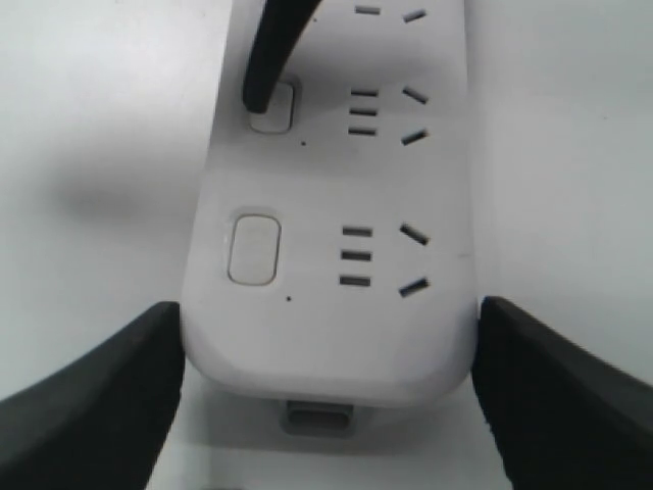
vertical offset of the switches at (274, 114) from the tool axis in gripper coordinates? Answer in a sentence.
In the gripper's own frame, the vertical correction needed to align with the switches at (274, 114) is 54 millimetres up.
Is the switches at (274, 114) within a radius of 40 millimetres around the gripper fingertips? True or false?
false
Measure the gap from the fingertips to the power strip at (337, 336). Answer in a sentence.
The distance from the fingertips to the power strip at (337, 336) is 19 millimetres.
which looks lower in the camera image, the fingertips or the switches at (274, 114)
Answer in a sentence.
In the camera image, the fingertips appear lower than the switches at (274, 114).
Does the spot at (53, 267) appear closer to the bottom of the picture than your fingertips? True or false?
False.
